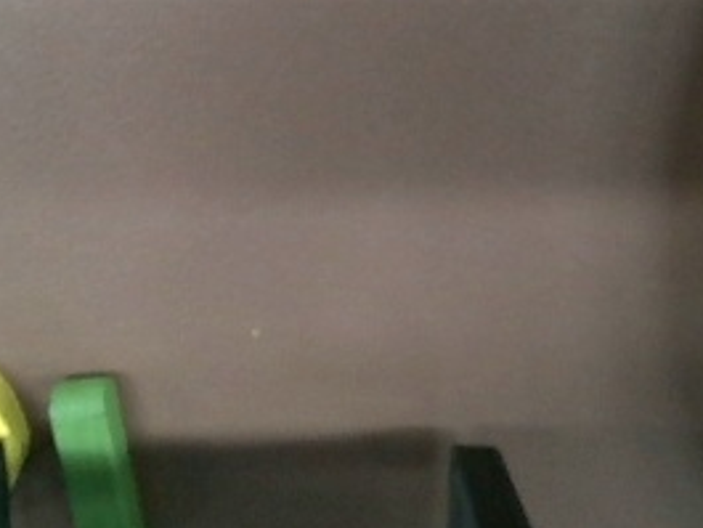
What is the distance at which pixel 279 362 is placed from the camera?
159mm

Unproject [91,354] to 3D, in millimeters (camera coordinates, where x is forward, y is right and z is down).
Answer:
(158, -40, 13)

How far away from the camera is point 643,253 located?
155 millimetres

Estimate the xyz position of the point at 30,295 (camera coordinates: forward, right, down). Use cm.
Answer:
(15.4, -4.8, 0.5)

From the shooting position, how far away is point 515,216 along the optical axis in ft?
0.50

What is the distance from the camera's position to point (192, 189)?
0.15 m

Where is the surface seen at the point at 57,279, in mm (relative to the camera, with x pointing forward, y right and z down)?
(153, -44, 2)

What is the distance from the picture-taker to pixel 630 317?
158mm

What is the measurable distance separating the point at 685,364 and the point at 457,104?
0.176ft

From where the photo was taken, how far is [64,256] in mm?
152

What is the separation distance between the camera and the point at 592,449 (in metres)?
0.17

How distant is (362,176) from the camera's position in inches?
5.88

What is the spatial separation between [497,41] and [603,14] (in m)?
0.01

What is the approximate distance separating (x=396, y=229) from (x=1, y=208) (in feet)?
0.19

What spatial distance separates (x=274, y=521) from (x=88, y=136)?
2.66 inches

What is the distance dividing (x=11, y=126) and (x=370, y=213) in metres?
0.05

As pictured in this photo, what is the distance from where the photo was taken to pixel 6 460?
0.16 m

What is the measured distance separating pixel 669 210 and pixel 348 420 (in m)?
0.06
